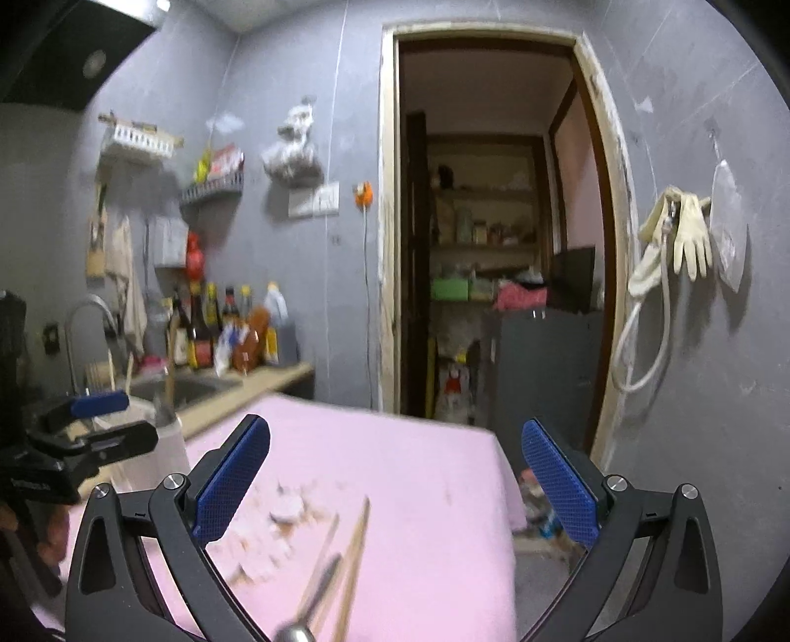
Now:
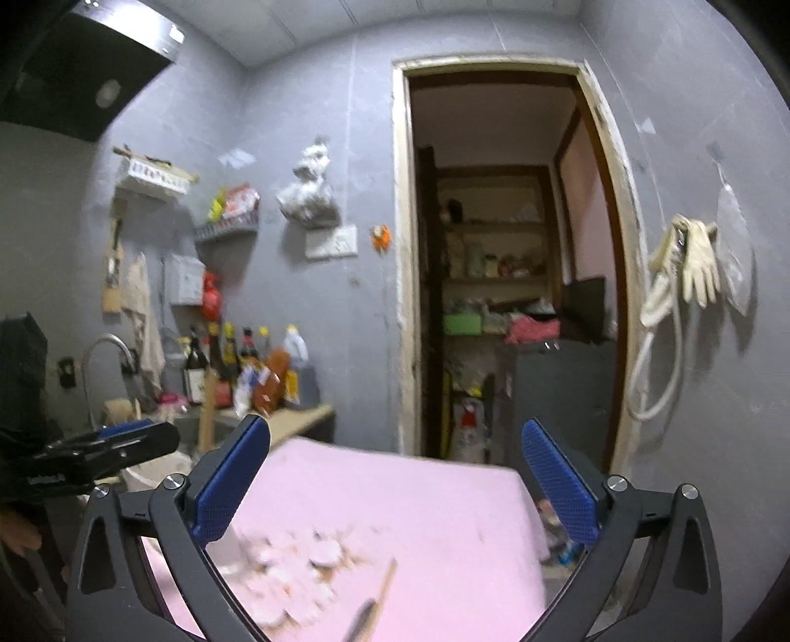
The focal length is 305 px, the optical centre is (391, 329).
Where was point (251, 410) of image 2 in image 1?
[230, 371]
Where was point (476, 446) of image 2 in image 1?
[460, 412]
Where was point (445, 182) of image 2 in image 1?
[436, 148]
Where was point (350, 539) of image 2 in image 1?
[313, 494]
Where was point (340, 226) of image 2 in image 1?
[323, 184]
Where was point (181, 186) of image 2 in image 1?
[166, 149]
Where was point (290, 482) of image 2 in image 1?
hidden
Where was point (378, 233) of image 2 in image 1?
[361, 191]
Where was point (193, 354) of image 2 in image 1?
[175, 315]
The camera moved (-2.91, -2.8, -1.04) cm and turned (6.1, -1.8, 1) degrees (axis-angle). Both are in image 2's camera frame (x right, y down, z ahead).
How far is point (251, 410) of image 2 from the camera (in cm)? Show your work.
Same point in image 1: (230, 371)
Lens distortion: too large to triangulate
Depth by eye ~ 81.7 cm
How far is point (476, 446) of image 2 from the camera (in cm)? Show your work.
Same point in image 1: (460, 412)
Lens distortion: too large to triangulate
Depth by eye ~ 170.0 cm
